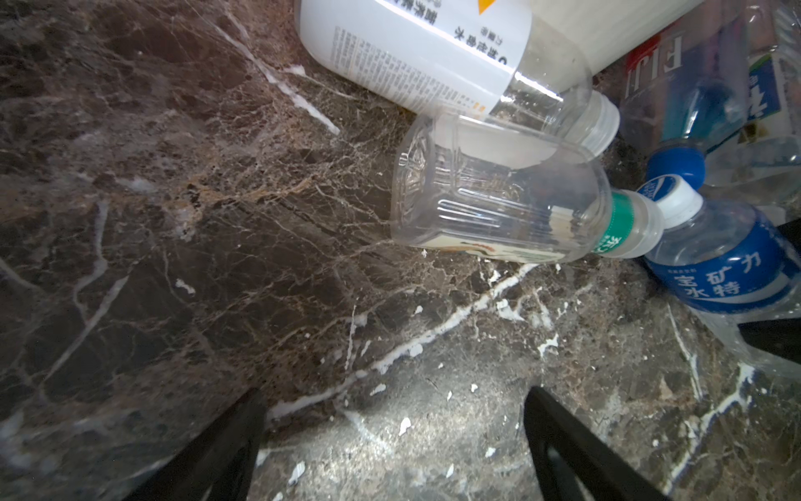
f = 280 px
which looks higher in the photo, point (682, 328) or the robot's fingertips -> Point (682, 328)
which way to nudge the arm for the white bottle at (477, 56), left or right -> Right
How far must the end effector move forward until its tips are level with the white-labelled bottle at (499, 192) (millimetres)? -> 57 millimetres
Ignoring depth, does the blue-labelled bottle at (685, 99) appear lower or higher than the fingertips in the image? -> Higher
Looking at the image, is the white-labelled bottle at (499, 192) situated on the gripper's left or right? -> Right
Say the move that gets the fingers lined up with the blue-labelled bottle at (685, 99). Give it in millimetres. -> Right 210 millimetres and up 82 millimetres
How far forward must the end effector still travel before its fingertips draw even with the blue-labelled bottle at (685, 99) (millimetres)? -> 156 millimetres
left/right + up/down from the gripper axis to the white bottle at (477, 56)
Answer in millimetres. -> Right 41 millimetres and up 101 millimetres
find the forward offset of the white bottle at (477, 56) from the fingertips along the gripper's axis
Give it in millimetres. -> 90 millimetres
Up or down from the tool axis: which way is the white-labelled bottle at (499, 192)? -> Up
